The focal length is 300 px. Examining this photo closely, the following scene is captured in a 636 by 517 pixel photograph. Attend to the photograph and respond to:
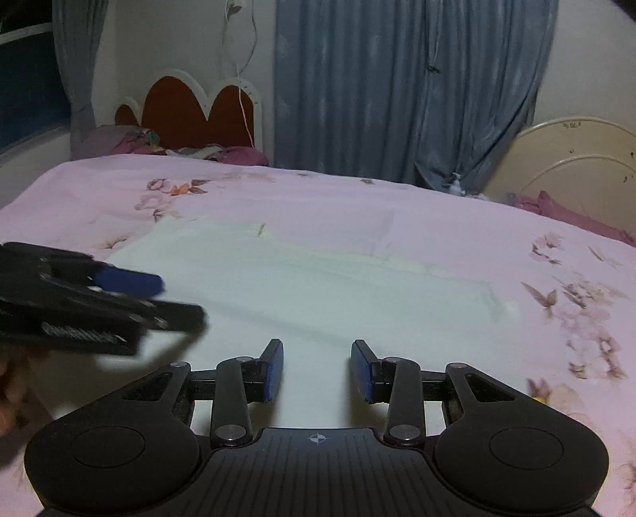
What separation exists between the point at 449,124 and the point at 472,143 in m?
0.15

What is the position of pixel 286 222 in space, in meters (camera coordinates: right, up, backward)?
(-0.038, 0.063, -0.352)

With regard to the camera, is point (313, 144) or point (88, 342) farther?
point (313, 144)

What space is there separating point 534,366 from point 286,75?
63.99 inches

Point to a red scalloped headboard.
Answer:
(187, 111)

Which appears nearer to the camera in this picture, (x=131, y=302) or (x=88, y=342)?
(x=88, y=342)

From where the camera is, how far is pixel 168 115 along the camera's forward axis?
1633mm

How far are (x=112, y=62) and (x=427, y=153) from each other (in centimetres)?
249.6

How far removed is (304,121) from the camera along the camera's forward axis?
1.43m

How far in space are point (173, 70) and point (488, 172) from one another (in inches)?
79.94

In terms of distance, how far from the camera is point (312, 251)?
305mm

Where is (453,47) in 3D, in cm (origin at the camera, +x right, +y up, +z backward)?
(64.0, 107.6, -98.5)

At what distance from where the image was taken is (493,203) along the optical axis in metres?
0.42

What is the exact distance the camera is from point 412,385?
79 mm

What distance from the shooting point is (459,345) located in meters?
0.20

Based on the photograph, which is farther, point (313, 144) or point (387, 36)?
point (313, 144)

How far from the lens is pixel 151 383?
7.5 cm

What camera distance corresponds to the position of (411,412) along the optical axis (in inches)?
2.57
